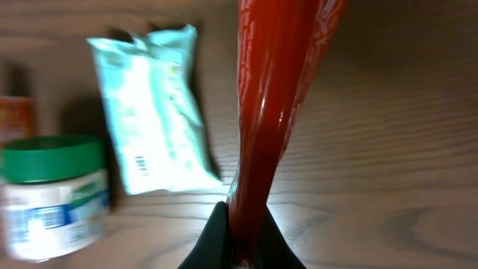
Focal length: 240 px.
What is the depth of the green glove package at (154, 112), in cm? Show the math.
Real size ≈ 12.3 cm
Edges: (142, 38), (167, 189)
Size in the image = √((167 - 142)² + (189 - 38)²) = 153 px
Distance = focal length · real size / size in the image = 240 · 12.3 / 153 = 19.3 cm
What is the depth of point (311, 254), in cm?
21.1
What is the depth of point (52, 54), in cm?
21.6
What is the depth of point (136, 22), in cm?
20.1
